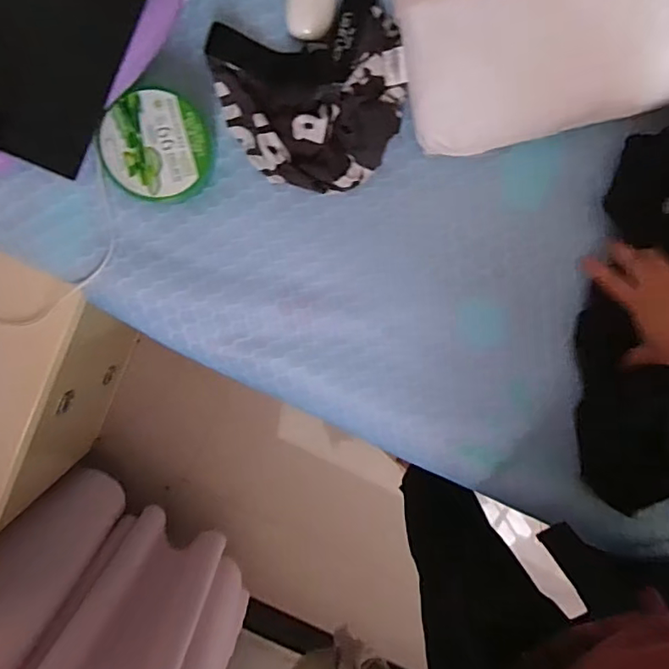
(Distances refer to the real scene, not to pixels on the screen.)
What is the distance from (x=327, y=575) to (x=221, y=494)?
0.33m

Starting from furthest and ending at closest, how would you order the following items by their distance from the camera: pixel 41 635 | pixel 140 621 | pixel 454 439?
1. pixel 140 621
2. pixel 41 635
3. pixel 454 439

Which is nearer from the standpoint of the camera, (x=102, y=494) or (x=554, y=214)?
(x=554, y=214)

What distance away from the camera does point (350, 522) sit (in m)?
1.38

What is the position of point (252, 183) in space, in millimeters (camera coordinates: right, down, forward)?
(-80, -149, 550)

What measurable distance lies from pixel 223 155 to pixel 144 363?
644 millimetres

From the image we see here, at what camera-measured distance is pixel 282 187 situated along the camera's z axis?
0.55 metres

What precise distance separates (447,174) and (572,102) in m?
0.12

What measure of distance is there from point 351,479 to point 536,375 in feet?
2.97

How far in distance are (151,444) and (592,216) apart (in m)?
0.90

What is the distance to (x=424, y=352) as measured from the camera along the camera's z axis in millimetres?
592

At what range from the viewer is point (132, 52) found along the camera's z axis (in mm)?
429

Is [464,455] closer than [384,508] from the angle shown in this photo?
Yes

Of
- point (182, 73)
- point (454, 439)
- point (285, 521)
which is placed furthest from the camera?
point (285, 521)

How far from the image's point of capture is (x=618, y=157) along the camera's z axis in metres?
0.55

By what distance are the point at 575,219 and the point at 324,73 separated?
11.19 inches

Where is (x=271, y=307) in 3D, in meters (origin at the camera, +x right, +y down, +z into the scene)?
(-0.065, -0.028, 0.576)

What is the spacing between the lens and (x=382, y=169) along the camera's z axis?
1.805ft

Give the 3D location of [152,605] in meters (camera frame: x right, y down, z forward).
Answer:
(-0.270, 0.404, 0.836)

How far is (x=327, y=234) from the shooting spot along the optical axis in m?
0.56

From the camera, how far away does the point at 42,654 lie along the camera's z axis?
676mm

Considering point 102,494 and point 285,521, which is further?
point 285,521

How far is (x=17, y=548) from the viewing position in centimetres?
80.2
